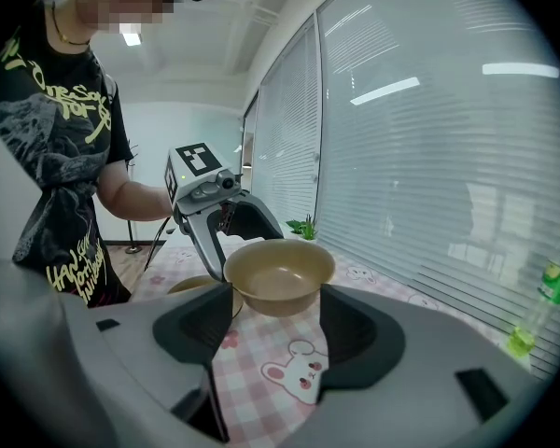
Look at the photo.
* **the spot at pixel (155, 179) depth value:** 68.4 inches
* **deeper of the spot at pixel (237, 106) and the spot at pixel (339, 185):** The spot at pixel (237, 106)
* **sensor-to-spot at pixel (188, 161) distance:** 6.1 inches
* **the spot at pixel (343, 181) or the spot at pixel (389, 245) farther away:** The spot at pixel (343, 181)
* **est. distance the spot at pixel (262, 191) to the spot at pixel (339, 185):** 33.4 inches
